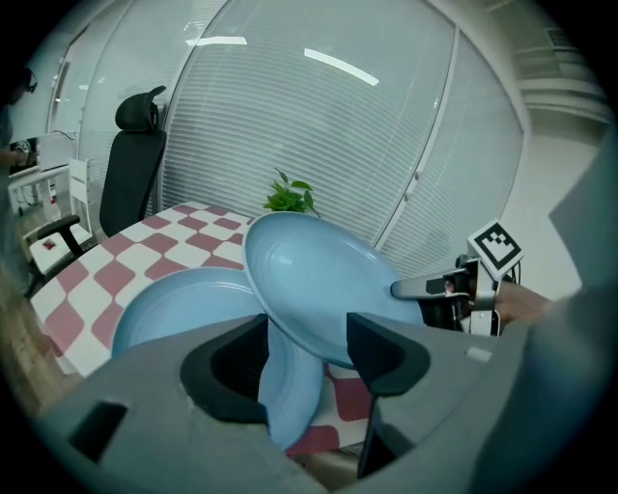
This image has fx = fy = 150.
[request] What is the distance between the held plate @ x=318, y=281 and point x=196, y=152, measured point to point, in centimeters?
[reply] 68.4 cm.
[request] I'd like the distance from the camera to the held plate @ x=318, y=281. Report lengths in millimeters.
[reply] 180 mm.
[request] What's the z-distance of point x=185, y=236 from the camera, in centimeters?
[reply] 31.4 cm.
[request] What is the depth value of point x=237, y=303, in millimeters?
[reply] 197 mm.
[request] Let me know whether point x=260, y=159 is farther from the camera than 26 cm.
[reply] Yes.
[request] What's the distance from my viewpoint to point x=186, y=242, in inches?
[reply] 11.7 in.
